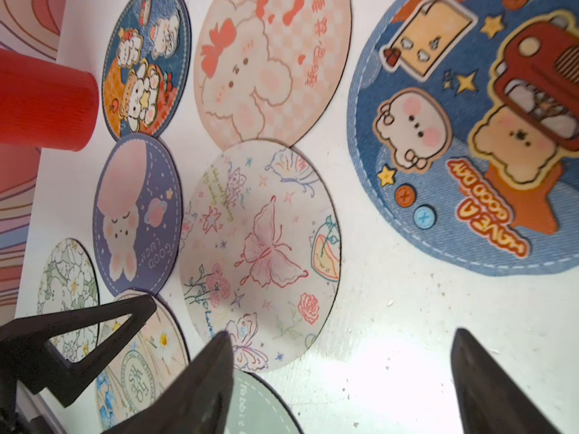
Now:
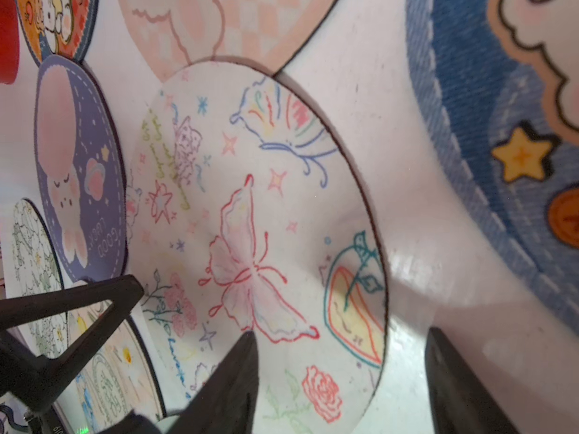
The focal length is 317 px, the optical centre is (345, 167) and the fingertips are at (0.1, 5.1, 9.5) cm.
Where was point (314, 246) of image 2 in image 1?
[306, 227]
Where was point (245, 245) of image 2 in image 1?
[268, 235]
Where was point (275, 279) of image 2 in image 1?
[285, 249]
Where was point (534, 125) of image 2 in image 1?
[389, 165]
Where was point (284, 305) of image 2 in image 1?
[289, 263]
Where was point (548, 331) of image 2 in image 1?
[398, 241]
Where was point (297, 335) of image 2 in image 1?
[296, 278]
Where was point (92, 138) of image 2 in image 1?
[159, 184]
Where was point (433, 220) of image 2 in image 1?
[358, 205]
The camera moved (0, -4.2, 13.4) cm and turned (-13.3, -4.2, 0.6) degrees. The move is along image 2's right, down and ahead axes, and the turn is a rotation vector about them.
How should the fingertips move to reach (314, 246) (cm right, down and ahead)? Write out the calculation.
Same point in image 1: (306, 227)
Lens distortion: small
With the camera's turn undone = (306, 227) rotated by (13.3, 4.2, -0.6) degrees = (330, 153)
Disparity in y = 153 - 246 = -93 px
Pixels from centre = 153 - 167 = -14 px
Depth = (focal length * move down - pixels from centre * move ahead) / disparity = (317 * (-4.2) - (-14) * 13.4) / (-93) = (-1331.4 - (-187.6)) / (-93) = -1143.8 / (-93) = 12.3 cm
Right of the camera ≈ -1.2 cm
Down from the camera ≈ 2.9 cm
Offset = (right, down, depth) - fingertips = (-1.2, 2.9, 12.3) - (0.1, 5.1, 9.5) = (-1.3, -2.2, 2.8) cm
Between the fingers? no
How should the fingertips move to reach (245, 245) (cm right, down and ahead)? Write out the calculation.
Same point in image 1: (268, 235)
Lens distortion: small
With the camera's turn undone = (268, 235) rotated by (13.3, 4.2, -0.6) degrees = (294, 161)
Disparity in y = 161 - 245 = -84 px
Pixels from centre = 161 - 167 = -6 px
Depth = (focal length * move down - pixels from centre * move ahead) / disparity = (317 * (-4.2) - (-6) * 13.4) / (-84) = (-1331.4 - (-80.4)) / (-84) = -1251 / (-84) = 14.9 cm
Right of the camera ≈ -4.7 cm
Down from the camera ≈ 3.4 cm
Offset = (right, down, depth) - fingertips = (-4.7, 3.4, 14.9) - (0.1, 5.1, 9.5) = (-4.8, -1.7, 5.4) cm
Between the fingers? no
